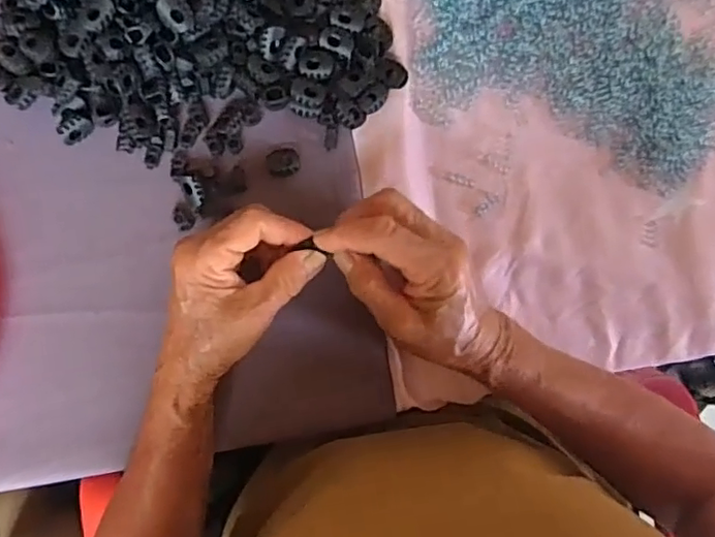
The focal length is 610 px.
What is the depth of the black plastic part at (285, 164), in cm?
38.9
